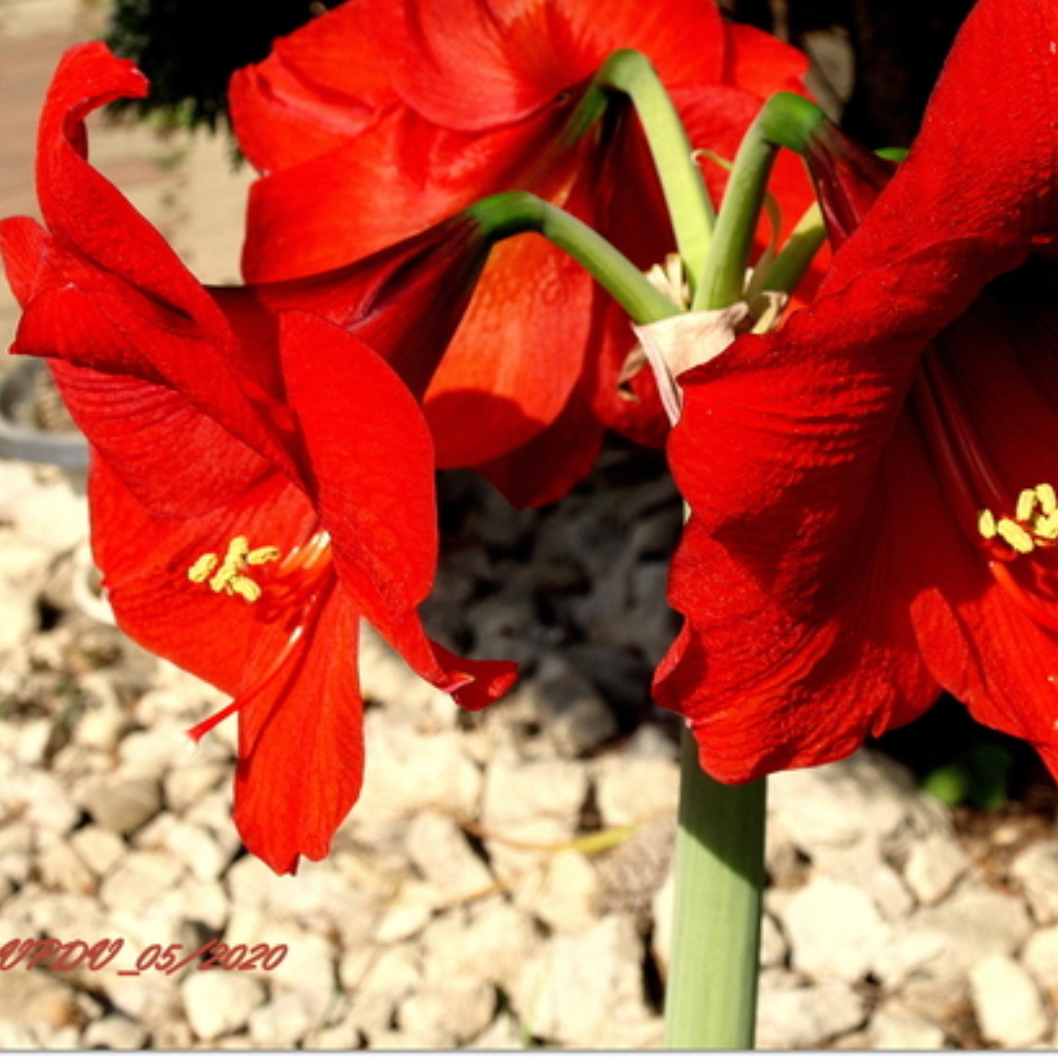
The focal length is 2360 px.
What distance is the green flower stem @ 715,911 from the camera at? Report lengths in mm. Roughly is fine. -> About 583 mm.
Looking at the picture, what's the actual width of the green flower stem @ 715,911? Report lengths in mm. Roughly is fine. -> About 21 mm, judging by the image.
